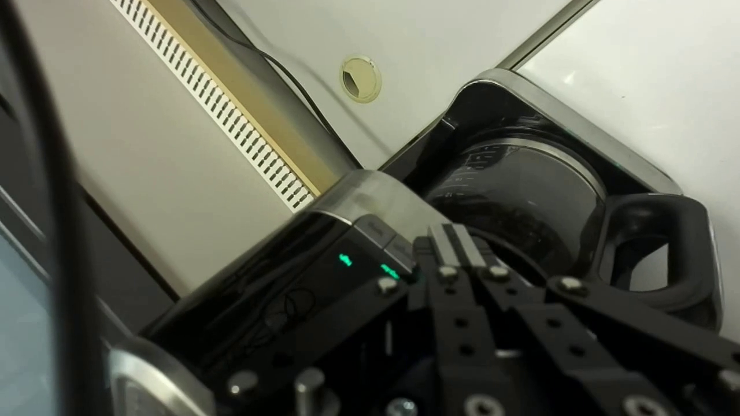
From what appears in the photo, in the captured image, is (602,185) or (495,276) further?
(602,185)

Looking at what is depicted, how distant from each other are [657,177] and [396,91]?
368mm

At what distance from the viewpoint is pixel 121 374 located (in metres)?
0.128

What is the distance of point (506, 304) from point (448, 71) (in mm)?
502

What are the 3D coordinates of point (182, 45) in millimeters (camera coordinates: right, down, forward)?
(-262, -228, 589)

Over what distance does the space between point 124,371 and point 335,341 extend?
0.241 ft

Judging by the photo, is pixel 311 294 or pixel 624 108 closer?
pixel 311 294

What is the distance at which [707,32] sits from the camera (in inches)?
11.93

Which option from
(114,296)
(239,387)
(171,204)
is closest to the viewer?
(239,387)

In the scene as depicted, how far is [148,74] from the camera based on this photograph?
599 millimetres

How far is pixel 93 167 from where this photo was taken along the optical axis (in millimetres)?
491

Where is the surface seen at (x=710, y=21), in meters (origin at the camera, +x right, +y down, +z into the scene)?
(0.240, -0.133, 0.300)

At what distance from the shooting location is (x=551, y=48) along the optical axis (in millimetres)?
358

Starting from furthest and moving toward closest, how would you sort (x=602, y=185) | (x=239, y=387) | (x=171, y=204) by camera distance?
(x=171, y=204) > (x=602, y=185) > (x=239, y=387)

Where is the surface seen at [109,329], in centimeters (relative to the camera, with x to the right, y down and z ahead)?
(-26.7, 12.2, 43.3)

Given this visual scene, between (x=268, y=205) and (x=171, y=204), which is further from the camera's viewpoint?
(x=268, y=205)

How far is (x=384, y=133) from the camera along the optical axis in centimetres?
65.7

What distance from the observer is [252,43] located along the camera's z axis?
2.308 ft

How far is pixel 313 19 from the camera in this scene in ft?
2.072

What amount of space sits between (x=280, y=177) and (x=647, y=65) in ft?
1.474

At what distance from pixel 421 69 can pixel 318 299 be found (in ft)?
1.615

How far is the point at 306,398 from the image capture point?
86 millimetres
